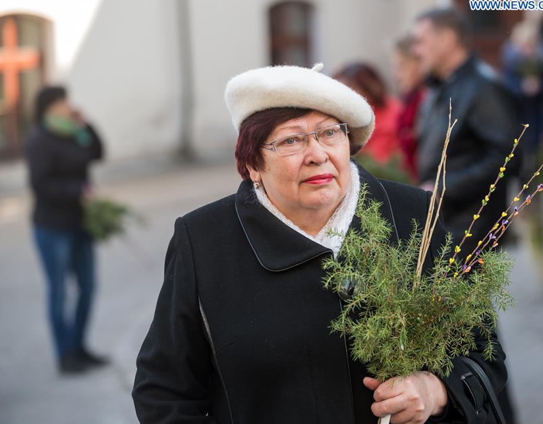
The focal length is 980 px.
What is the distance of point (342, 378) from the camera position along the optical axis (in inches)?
98.5

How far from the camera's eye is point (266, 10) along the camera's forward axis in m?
18.2

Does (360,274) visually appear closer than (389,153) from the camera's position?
Yes

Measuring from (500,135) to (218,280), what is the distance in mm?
2490

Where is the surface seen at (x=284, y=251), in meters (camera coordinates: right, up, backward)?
(0.03, -0.10, -2.57)

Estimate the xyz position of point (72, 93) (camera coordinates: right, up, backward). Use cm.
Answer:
(-310, 184, -1530)

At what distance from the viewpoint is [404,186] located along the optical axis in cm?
274

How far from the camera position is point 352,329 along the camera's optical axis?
233cm

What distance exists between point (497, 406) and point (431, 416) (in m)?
0.18

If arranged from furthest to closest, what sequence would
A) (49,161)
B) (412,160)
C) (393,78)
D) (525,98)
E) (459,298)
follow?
(393,78) → (525,98) → (49,161) → (412,160) → (459,298)

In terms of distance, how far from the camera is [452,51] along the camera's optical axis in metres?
4.99

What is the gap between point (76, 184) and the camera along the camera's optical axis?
6900 millimetres

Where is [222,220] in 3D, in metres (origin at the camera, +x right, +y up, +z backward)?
(-0.13, -0.02, -2.69)

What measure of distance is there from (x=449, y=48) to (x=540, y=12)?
29.2 feet

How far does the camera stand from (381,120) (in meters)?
6.39

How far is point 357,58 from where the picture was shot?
1953 centimetres

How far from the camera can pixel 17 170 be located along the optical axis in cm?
1453

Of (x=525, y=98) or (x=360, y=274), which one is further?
(x=525, y=98)

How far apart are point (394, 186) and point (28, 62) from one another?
522 inches

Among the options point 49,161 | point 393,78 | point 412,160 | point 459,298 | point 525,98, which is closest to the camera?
point 459,298

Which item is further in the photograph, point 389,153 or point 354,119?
point 389,153

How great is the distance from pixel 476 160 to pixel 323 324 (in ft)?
8.08

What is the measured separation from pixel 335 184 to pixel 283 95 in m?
0.27
